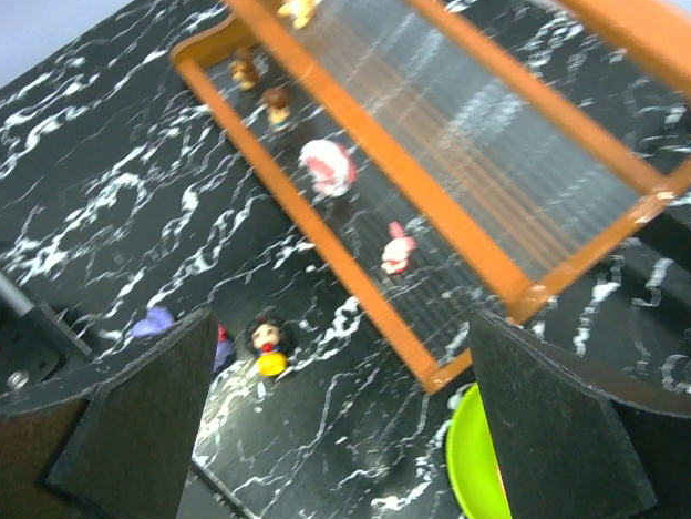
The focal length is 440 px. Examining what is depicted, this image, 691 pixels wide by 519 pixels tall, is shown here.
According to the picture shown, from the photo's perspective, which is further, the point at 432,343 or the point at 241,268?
the point at 241,268

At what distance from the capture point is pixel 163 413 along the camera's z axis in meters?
0.104

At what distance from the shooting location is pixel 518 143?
310 mm

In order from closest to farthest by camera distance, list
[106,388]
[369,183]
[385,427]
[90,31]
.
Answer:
[106,388] < [385,427] < [369,183] < [90,31]

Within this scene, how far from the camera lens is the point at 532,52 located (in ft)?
1.831

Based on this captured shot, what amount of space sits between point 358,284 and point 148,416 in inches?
12.19

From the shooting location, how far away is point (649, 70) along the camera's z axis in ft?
0.518

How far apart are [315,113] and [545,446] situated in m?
0.485

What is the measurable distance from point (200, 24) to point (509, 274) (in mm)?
554

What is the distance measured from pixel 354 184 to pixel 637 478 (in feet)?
1.410

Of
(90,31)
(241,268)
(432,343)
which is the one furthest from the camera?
(90,31)

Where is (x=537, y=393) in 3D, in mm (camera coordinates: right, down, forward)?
(43, 30, 95)

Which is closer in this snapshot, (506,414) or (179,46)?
(506,414)

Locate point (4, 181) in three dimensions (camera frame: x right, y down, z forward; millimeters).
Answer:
(-386, -89, 488)

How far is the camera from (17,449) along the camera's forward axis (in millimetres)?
59

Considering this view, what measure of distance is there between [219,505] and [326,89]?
0.338 meters

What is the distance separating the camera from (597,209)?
0.928 feet

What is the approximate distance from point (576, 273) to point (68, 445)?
245 millimetres

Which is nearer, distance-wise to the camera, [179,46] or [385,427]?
[385,427]

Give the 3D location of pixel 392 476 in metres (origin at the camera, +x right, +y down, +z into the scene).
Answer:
(0.039, 0.179, 0.355)

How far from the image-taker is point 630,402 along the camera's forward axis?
69 millimetres

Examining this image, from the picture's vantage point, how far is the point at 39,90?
1.791ft

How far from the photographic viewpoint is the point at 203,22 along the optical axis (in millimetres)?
593
